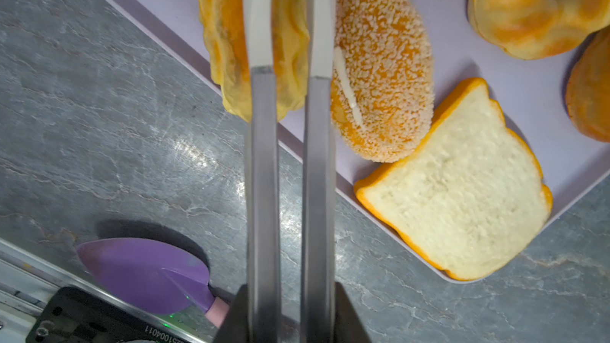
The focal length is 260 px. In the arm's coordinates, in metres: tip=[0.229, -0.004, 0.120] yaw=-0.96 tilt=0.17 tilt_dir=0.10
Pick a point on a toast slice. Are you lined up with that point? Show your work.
Toast slice: pixel (460, 190)
Where the gripper would land: (270, 175)
Error right in the image ~ 0.139 m
Error up in the image ~ -0.005 m
Image right, in the arm's axes = (cos(yaw), sin(yaw)) = (cos(-0.96), sin(-0.96)) = (0.574, -0.819)
Image up, in the arm's axes = (-sin(yaw), cos(yaw)) = (0.819, 0.574)
Move = error right * image right + error up * image up = 0.139 * (0.574, -0.819) + (-0.005) * (0.819, 0.574) = (0.076, -0.117) m
Goal = tip + move = (0.229, -0.004) + (0.076, -0.117) = (0.305, -0.121) m
Distance to move = sqrt(0.076**2 + (-0.117)**2) = 0.140 m
Lined up (within 0.02 m)? 0.140 >= 0.02, so no
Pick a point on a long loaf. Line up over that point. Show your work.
Long loaf: pixel (220, 8)
Where the gripper would land: (270, 175)
Error right in the image ~ -0.023 m
Error up in the image ~ 0.099 m
Image right, in the arm's axes = (cos(yaw), sin(yaw)) = (cos(-0.96), sin(-0.96)) = (0.574, -0.819)
Image up, in the arm's axes = (-sin(yaw), cos(yaw)) = (0.819, 0.574)
Move = error right * image right + error up * image up = -0.023 * (0.574, -0.819) + 0.099 * (0.819, 0.574) = (0.068, 0.076) m
Goal = tip + move = (0.229, -0.004) + (0.068, 0.076) = (0.297, 0.072) m
Distance to move = sqrt(0.068**2 + 0.076**2) = 0.102 m
Lined up already (within 0.02 m)? 0.102 >= 0.02, so no
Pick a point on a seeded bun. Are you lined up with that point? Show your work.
Seeded bun: pixel (383, 60)
Where the gripper would land: (270, 175)
Error right in the image ~ 0.054 m
Error up in the image ~ 0.079 m
Image right, in the arm's axes = (cos(yaw), sin(yaw)) = (cos(-0.96), sin(-0.96)) = (0.574, -0.819)
Image up, in the arm's axes = (-sin(yaw), cos(yaw)) = (0.819, 0.574)
Move = error right * image right + error up * image up = 0.054 * (0.574, -0.819) + 0.079 * (0.819, 0.574) = (0.096, 0.001) m
Goal = tip + move = (0.229, -0.004) + (0.096, 0.001) = (0.325, -0.003) m
Distance to move = sqrt(0.096**2 + 0.001**2) = 0.096 m
Lined up (within 0.02 m)? 0.096 >= 0.02, so no
